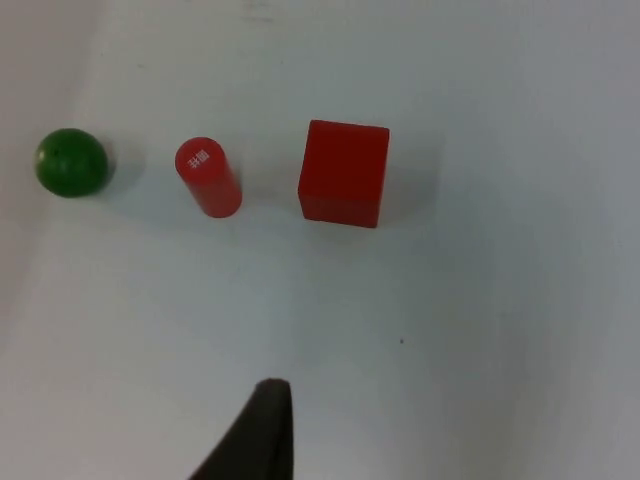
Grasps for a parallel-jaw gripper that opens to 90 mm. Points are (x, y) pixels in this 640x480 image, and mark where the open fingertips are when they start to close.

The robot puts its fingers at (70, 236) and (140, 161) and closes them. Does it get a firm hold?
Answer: No

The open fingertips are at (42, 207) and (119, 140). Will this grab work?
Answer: Yes

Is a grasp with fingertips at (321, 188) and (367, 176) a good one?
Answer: No

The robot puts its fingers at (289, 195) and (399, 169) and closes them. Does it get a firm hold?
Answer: Yes

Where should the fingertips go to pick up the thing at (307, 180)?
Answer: [[290, 174], [401, 189]]

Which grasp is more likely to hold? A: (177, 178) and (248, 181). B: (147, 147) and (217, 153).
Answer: A

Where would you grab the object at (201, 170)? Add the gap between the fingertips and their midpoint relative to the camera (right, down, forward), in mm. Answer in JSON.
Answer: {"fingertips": [[175, 201], [248, 163]], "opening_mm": 50, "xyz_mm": [-66, -47, 376]}

